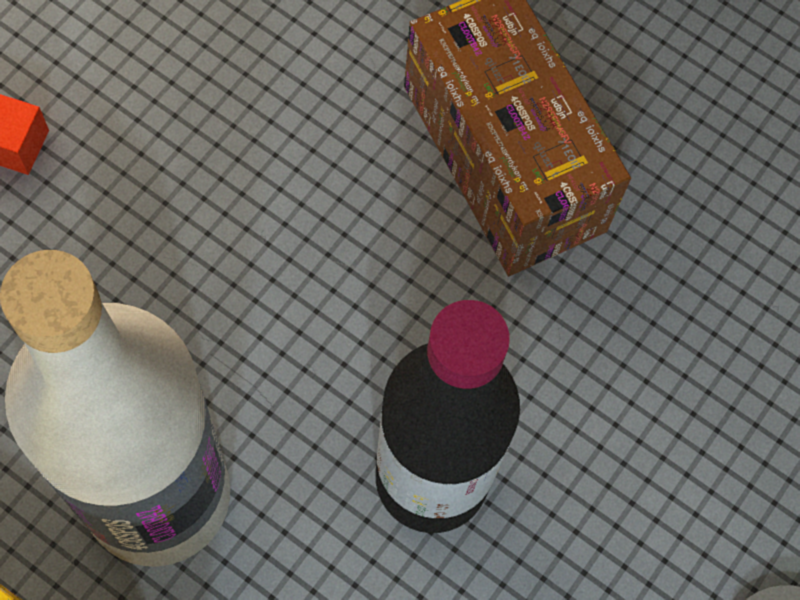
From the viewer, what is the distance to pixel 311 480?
756 mm

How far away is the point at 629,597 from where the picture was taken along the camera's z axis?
0.74m

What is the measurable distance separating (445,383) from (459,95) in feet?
0.79

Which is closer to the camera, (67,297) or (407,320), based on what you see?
(67,297)

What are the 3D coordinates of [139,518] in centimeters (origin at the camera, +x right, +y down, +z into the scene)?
(-11.3, 9.5, 62.6)

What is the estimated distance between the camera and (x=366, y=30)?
2.784 feet

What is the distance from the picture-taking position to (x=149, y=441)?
55.6cm

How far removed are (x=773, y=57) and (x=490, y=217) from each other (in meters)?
0.21

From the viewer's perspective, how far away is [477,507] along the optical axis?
2.398 ft

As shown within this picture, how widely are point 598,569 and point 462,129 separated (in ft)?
0.79

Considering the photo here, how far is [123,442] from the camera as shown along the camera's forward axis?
54.8cm

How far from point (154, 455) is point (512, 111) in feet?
0.95

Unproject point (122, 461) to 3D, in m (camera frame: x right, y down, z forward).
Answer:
(-0.106, 0.062, 0.555)

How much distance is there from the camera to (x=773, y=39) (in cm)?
85.8

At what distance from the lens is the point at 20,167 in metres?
0.80

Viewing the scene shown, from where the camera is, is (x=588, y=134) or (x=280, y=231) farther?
(x=280, y=231)

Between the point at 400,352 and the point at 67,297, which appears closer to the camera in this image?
the point at 67,297
